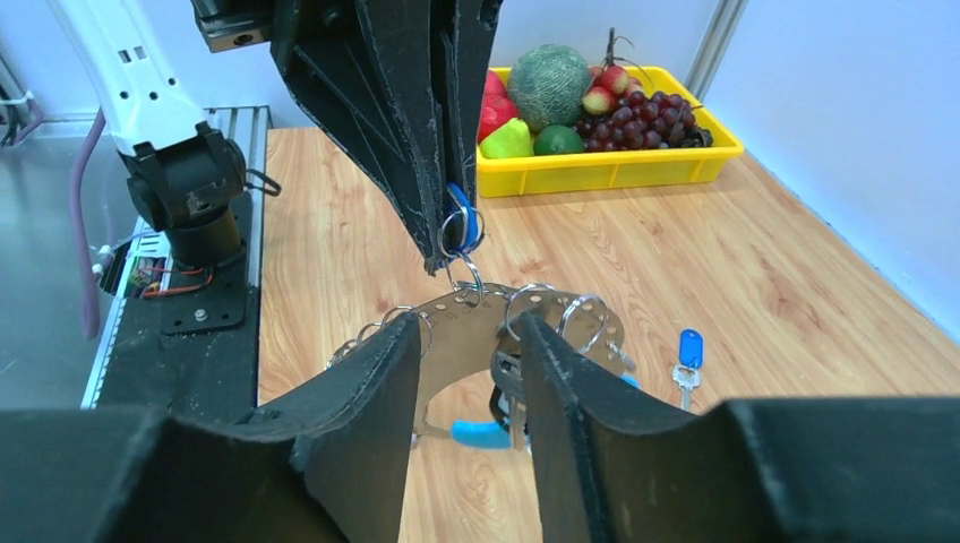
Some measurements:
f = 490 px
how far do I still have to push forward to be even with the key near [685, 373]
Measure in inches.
5.3 inches
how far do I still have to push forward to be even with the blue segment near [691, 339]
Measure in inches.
6.9 inches
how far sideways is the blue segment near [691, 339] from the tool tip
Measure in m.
Right by 0.222 meters
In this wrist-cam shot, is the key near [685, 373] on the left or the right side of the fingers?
Right
